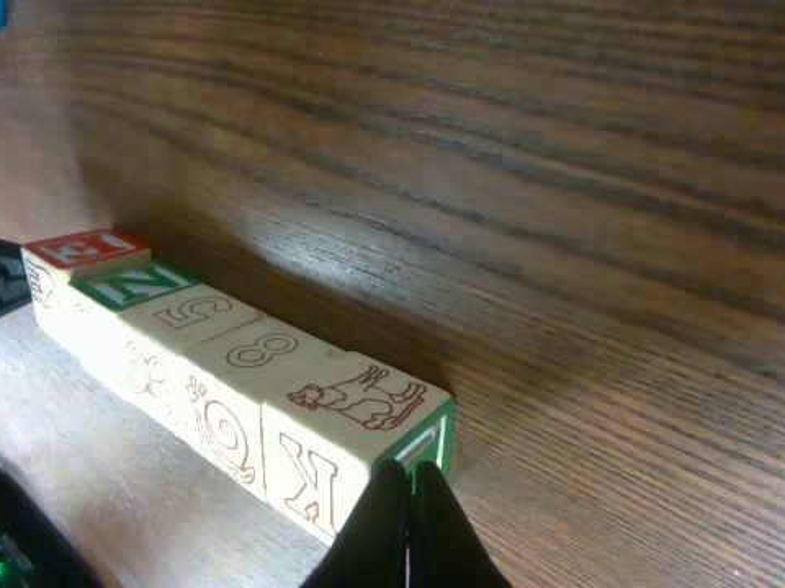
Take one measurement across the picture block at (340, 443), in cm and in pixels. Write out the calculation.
Physical size ≈ 4.3 cm
Endpoints: (266, 487), (435, 387)
Size in pixels = √((435 - 266)² + (487 - 387)²) = 196 px
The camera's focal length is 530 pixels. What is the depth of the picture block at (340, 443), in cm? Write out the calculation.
Distance = focal length × physical size / size in pixels = 530 × 4.3 / 196 = 11.6 cm
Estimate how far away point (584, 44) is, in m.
0.082
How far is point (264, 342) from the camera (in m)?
0.135
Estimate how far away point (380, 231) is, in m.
0.117
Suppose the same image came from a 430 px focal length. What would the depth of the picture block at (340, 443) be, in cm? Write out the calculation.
Distance = focal length × physical size / size in pixels = 430 × 4.3 / 196 = 9.4 cm
